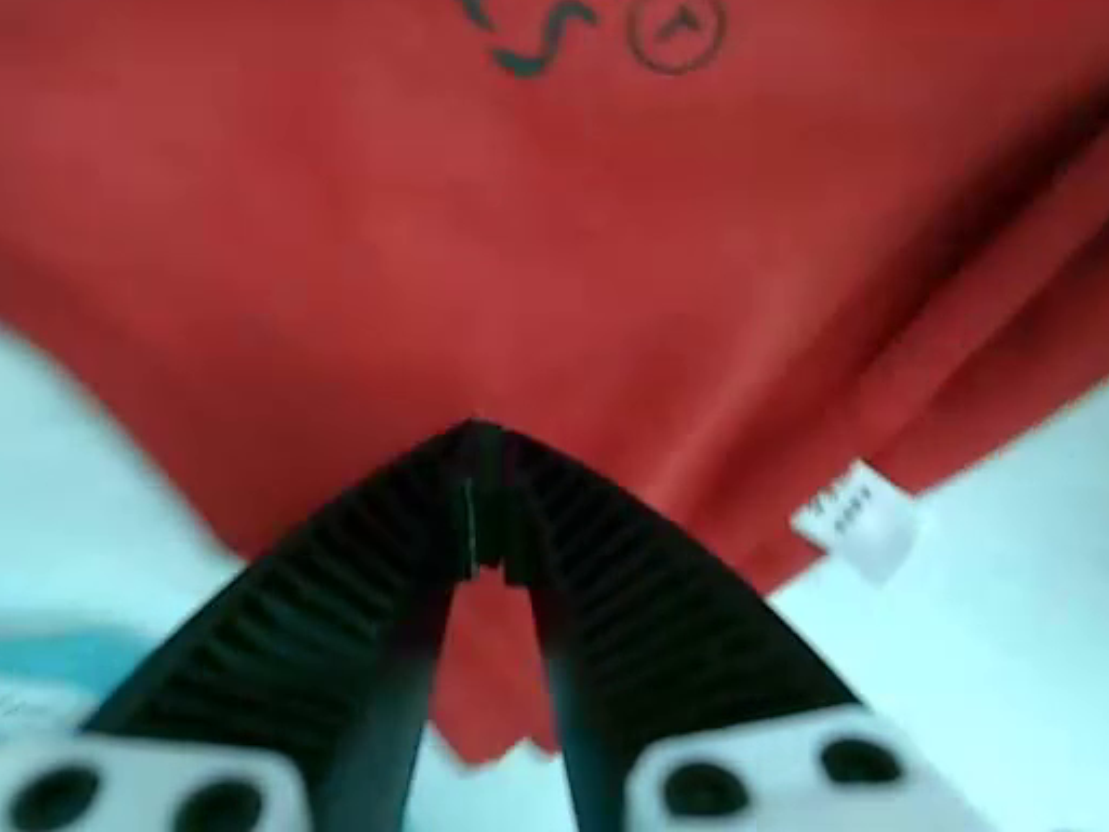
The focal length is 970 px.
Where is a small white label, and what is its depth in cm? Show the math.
Location: (857, 519)
Opposite edges: (835, 559), (892, 482)
Size in pixels = √((892 - 835)² + (559 - 482)²) = 96 px
Real size ≈ 1.6 cm
Distance from the camera = focal length · real size / size in pixels = 970 · 1.6 / 96 = 16.2 cm
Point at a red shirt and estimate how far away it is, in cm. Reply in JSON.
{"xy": [571, 184], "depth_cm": 13.2}
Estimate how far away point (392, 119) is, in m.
0.13
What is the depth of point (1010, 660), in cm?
16.4
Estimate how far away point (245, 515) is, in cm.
14.9
